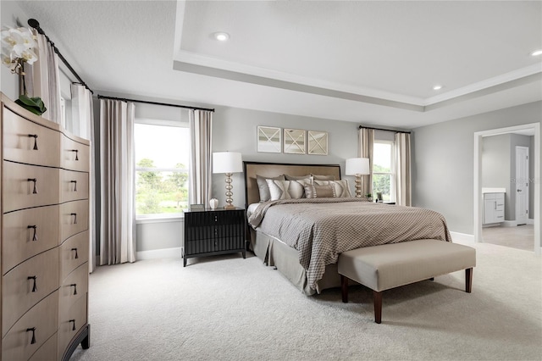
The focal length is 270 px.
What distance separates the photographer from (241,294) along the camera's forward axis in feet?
8.61

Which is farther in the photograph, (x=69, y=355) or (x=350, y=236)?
(x=350, y=236)

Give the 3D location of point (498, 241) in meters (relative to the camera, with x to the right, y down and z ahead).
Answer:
(4.10, 1.11, 4.82)

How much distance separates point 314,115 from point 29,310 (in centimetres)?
457

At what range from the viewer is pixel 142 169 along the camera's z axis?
3.93 m

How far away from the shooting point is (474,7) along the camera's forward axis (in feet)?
7.20

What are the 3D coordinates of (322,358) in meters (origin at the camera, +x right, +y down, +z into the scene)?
(0.32, 1.12, 1.69)

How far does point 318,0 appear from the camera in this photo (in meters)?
2.10

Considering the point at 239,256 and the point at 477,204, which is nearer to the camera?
the point at 239,256

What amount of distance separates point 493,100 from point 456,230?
2.51m

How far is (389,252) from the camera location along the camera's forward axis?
7.73 ft

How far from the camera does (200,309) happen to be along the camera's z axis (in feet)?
7.62

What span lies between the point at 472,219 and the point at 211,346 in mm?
5218

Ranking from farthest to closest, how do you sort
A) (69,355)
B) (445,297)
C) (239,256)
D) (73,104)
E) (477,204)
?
(477,204)
(239,256)
(73,104)
(445,297)
(69,355)

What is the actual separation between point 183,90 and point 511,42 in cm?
376

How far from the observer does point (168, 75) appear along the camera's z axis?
10.3ft

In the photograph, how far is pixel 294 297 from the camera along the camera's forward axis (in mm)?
2557

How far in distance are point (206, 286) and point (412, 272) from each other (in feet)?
6.53

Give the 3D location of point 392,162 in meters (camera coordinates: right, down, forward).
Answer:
(2.73, -0.41, 5.99)

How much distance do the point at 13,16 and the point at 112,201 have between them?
2.26 metres

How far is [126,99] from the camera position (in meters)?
3.66

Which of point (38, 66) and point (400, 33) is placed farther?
point (400, 33)

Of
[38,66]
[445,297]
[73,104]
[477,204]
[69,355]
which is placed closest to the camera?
[69,355]
